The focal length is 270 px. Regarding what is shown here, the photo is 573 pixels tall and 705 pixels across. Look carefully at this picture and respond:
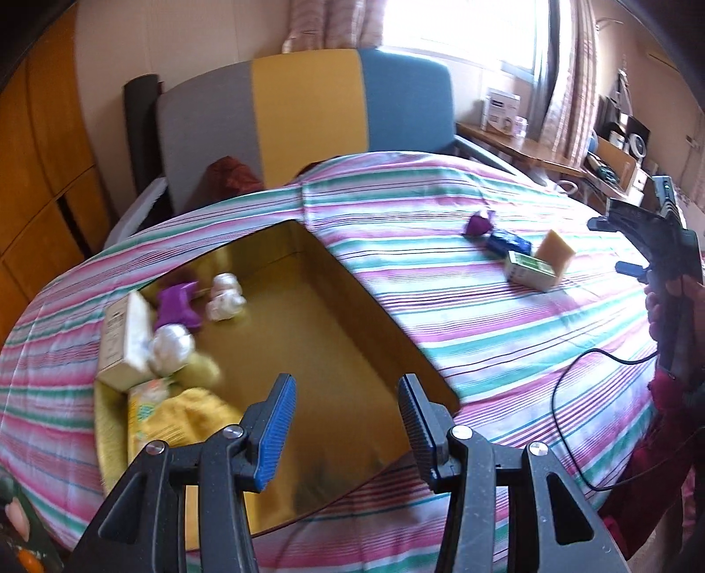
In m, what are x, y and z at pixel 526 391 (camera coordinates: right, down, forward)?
(0.172, 0.079, 0.208)

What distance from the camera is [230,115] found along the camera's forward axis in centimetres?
67.7

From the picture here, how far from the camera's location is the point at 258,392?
8.81 inches

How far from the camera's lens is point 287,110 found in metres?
0.71

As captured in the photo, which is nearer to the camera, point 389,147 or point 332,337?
point 332,337

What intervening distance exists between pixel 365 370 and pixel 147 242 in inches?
18.18

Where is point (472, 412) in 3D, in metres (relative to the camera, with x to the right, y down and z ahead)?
(0.106, 0.088, 0.200)

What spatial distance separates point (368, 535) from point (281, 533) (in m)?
0.06

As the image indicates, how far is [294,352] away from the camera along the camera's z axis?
0.819ft

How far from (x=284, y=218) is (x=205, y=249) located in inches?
5.24

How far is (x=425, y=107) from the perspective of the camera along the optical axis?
77.1cm

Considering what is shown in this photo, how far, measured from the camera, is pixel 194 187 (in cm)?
79.8

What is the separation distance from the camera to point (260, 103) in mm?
676

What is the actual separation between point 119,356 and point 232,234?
0.861 feet

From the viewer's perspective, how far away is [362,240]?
0.36 meters

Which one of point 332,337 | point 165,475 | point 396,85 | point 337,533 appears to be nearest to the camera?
point 165,475

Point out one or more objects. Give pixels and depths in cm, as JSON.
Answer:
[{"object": "gold tray", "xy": [335, 309], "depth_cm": 27.8}]
